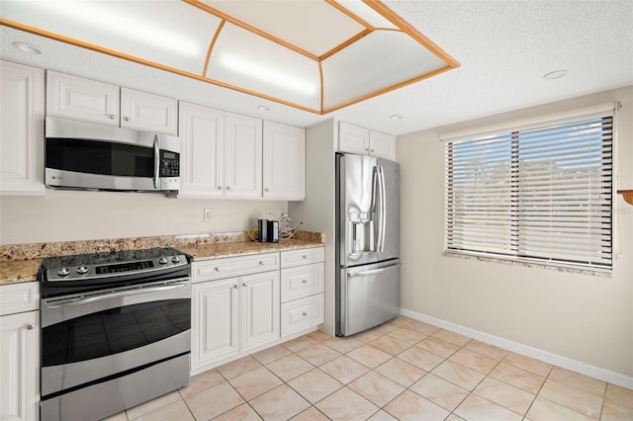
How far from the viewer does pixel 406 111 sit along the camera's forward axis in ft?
9.14

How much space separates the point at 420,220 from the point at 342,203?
43.7 inches

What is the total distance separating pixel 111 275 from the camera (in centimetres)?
185

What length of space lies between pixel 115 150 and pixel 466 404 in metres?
3.07

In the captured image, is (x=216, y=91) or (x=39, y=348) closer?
(x=39, y=348)

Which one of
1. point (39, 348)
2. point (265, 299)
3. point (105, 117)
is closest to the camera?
point (39, 348)

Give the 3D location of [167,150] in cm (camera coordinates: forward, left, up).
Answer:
(237, 120, 48)

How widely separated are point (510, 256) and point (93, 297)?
11.2 feet

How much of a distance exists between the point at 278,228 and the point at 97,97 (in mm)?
1906

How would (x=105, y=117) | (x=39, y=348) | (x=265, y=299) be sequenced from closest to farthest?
(x=39, y=348) → (x=105, y=117) → (x=265, y=299)

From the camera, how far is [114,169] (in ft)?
7.04

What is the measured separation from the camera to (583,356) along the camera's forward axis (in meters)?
2.42

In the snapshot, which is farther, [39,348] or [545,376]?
[545,376]

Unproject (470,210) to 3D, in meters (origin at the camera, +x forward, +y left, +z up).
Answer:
(3.12, -1.64, 0.01)

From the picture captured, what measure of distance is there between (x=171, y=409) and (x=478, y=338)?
112 inches

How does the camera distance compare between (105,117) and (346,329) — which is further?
(346,329)

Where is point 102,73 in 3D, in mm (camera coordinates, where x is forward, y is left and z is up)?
(1994, 1456, 931)

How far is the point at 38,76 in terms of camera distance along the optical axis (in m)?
1.91

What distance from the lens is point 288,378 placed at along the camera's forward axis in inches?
91.0

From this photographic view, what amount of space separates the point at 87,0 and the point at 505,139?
3367 mm

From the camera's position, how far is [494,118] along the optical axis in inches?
115

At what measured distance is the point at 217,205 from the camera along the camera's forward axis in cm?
303

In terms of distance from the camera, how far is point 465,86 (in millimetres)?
2238
